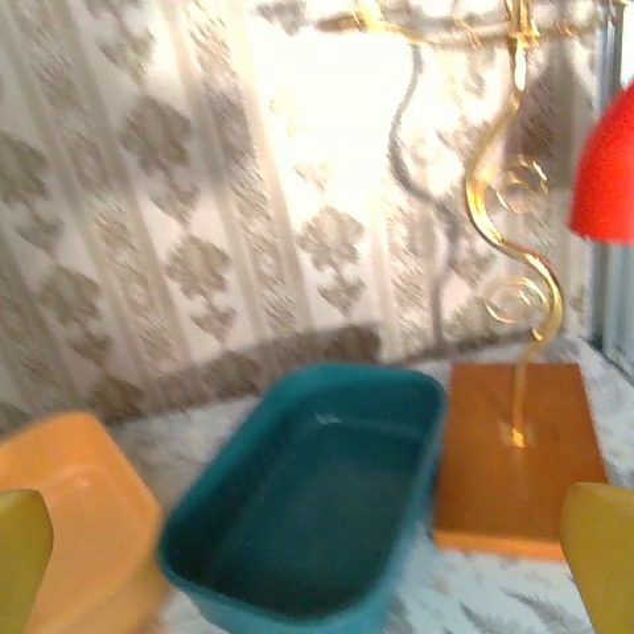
Question: is the shallow orange plastic tray at (82, 571) left of the gripper?
Answer: yes

Question: Pick the shallow orange plastic tray at (82, 571) as your reference: is the dark teal tray at (288, 538) to the left or to the right in the frame?
Answer: right

